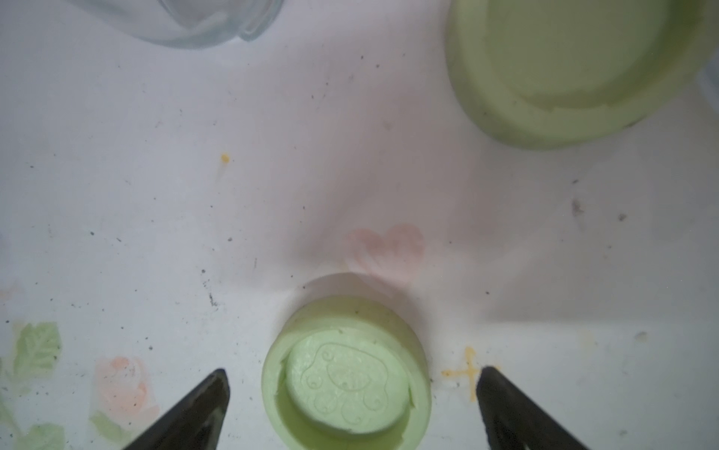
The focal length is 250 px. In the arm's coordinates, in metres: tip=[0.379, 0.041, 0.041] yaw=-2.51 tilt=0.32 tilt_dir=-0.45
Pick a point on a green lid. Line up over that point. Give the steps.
Green lid: pixel (345, 378)
Spot straight below the gripper: (361, 345)
Gap right in the image ≈ -0.008 m
Gap up in the image ≈ -0.020 m
Image right, in the arm's axes = (cos(yaw), sin(yaw)) = (cos(-2.51), sin(-2.51)) = (-0.807, -0.590)
Image up, in the arm's axes = (-sin(yaw), cos(yaw)) = (0.590, -0.807)
Move = gap right × image right + gap up × image up = -0.008 × (-0.807, -0.590) + (-0.020) × (0.590, -0.807) = (-0.005, 0.021) m
New position = tip + move = (0.379, 0.041) + (-0.005, 0.021) = (0.374, 0.062) m
Distance to move = √((-0.005)² + 0.021²) = 0.022 m
Lined up to begin with (within 0.02 m)? 0.022 ≥ 0.02, so no
